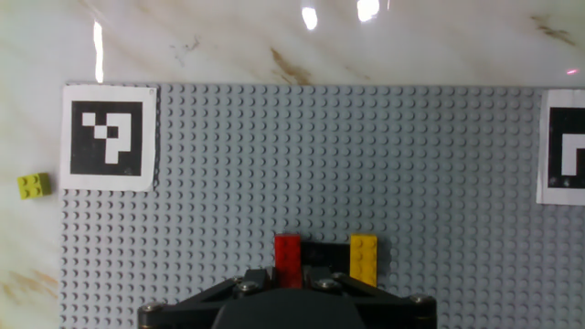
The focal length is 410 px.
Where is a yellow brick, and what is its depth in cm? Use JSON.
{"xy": [364, 241], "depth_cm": 25.4}
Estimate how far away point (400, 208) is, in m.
0.27
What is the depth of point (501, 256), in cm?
26.0
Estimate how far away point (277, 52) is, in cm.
27.5
